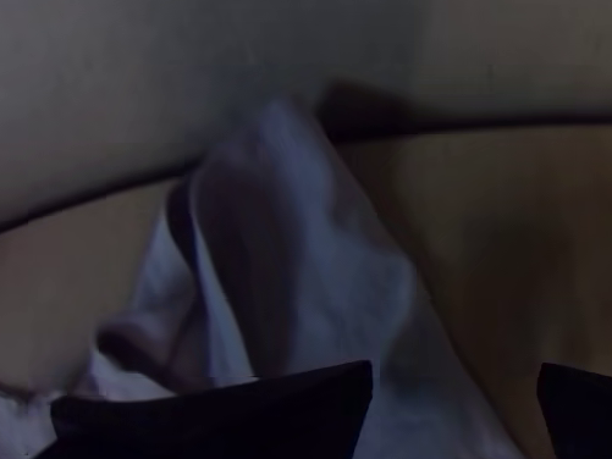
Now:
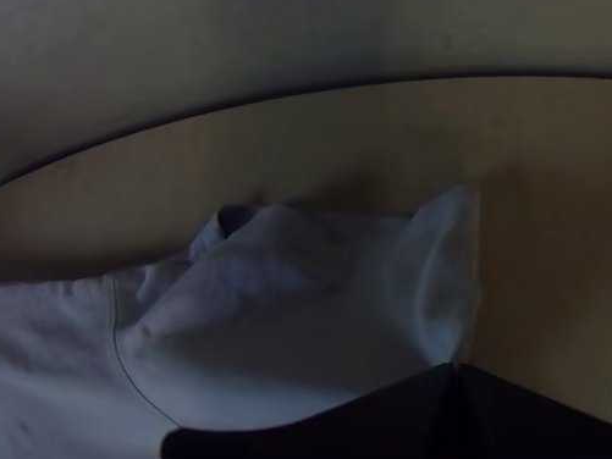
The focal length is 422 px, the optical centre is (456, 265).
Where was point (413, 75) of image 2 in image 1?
[435, 124]
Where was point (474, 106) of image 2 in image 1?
[539, 180]
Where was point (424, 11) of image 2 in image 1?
[455, 19]
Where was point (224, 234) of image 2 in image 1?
hidden
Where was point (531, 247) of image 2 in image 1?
out of view
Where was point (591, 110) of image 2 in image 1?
out of view
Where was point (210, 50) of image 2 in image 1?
[126, 98]
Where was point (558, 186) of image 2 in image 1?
out of view
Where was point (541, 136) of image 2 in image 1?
out of view
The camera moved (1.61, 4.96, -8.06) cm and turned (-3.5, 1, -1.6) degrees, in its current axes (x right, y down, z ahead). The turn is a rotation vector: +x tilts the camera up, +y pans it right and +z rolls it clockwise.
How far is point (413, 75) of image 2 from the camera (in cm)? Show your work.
Match in image 1: (435, 124)
Lens distortion: too large to triangulate
Depth ~ 23.1 cm
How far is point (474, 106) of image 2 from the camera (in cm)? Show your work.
Match in image 1: (539, 180)
Lens distortion: too large to triangulate
Depth ~ 21.4 cm
